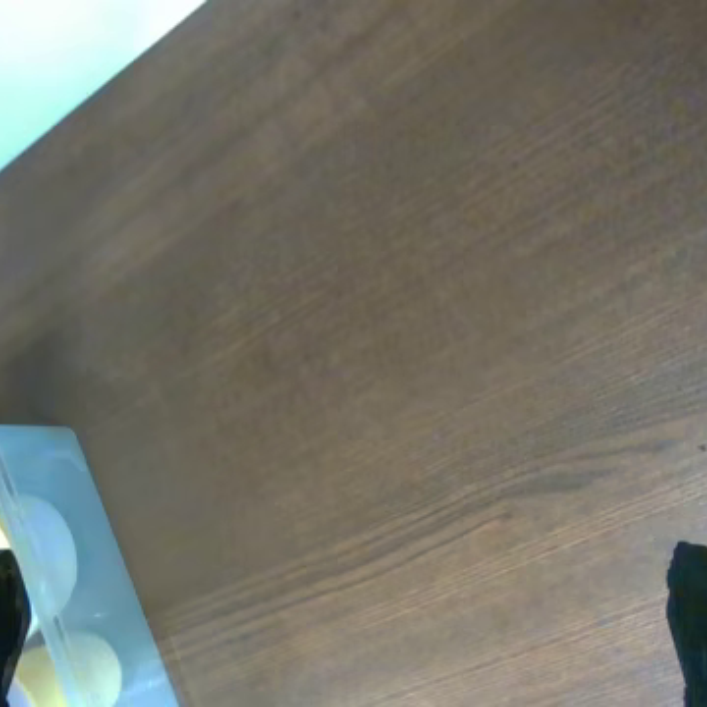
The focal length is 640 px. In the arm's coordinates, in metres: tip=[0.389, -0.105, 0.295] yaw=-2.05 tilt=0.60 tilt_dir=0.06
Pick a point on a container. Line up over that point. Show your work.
Container: at (8, 462)
Spot straight below the gripper: (505, 448)
Error right in the image: about -0.302 m
Error up in the image: about -0.013 m
Image right, in the arm's axes = (cos(yaw), sin(yaw)) = (cos(-2.05), sin(-2.05)) = (-0.461, -0.887)
Image up, in the arm's axes = (-sin(yaw), cos(yaw)) = (0.887, -0.461)
Move = error right * image right + error up * image up = -0.302 * (-0.461, -0.887) + (-0.013) * (0.887, -0.461) = (0.128, 0.274) m
Target = tip + move = (0.389, -0.105) + (0.128, 0.274) = (0.517, 0.169) m
Distance to move = sqrt(0.128^2 + 0.274^2) = 0.302 m
Lined up before the move (within 0.02 m)? 0.302 >= 0.02, so no
